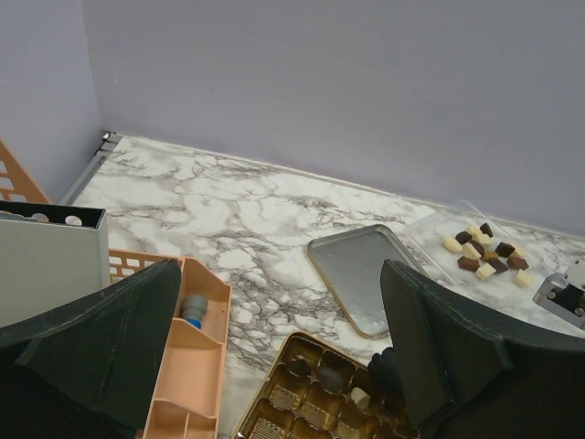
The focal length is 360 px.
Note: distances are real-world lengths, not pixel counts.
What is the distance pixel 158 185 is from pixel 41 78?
0.729 ft

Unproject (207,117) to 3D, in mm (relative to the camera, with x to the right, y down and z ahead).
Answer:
(-167, -203, 683)

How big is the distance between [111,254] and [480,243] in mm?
654

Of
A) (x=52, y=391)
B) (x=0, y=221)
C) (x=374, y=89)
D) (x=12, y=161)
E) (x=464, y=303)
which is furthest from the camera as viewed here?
(x=374, y=89)

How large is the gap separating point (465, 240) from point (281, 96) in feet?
1.484

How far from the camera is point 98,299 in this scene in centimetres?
9.7

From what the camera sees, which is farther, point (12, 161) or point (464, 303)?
point (12, 161)

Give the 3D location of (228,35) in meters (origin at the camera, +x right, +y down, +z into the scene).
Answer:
(-0.109, -0.306, 0.576)

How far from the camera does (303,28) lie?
0.563m

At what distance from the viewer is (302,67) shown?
0.607 metres

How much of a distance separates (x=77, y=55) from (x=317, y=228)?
1.612ft

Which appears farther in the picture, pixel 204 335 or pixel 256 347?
pixel 256 347

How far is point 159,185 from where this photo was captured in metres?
0.629

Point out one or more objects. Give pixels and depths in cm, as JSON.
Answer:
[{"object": "orange compartment box", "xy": [184, 365], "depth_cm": 40.6}]

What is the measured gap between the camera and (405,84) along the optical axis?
617 millimetres

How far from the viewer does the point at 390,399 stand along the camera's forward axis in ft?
1.355

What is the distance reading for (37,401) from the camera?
66 mm

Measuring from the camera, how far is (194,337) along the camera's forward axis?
0.404 m
